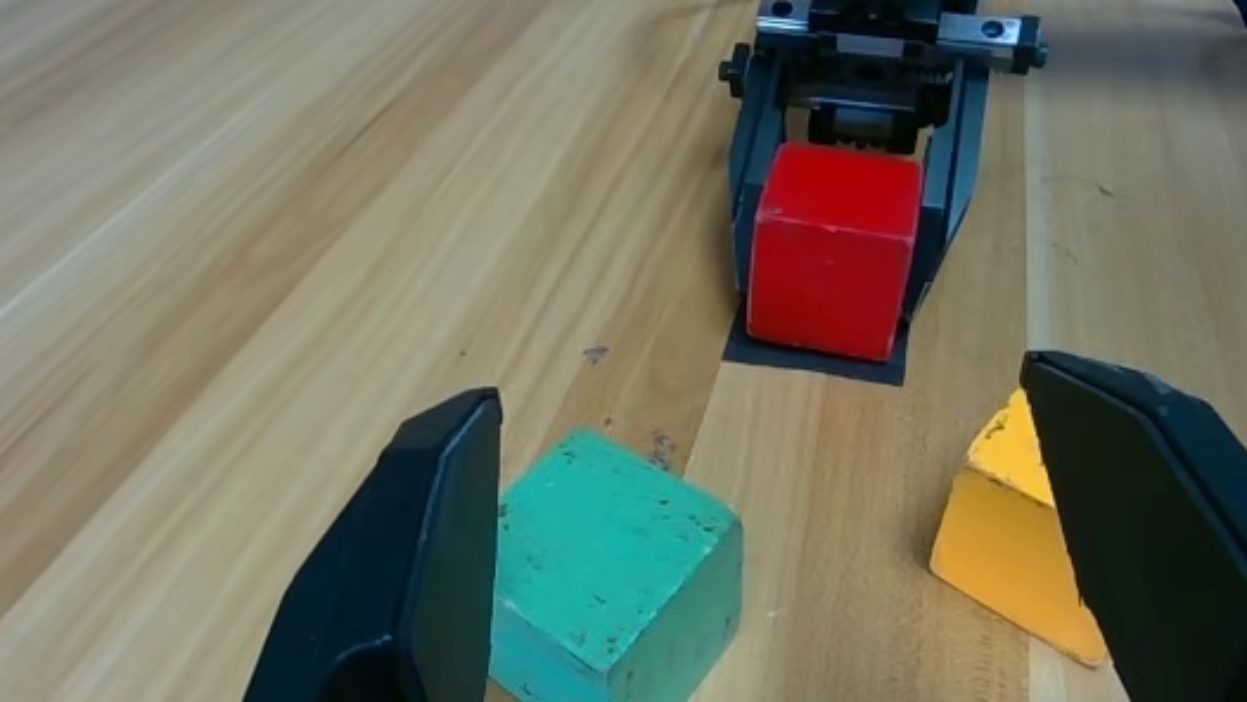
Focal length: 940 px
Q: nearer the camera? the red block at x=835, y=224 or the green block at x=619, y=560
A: The green block
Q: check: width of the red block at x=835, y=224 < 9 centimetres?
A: Yep
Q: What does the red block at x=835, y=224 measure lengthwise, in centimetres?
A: 5.4 centimetres
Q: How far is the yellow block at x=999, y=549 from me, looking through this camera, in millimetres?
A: 186 millimetres
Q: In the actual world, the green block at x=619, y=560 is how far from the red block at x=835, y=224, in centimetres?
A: 10.7 centimetres
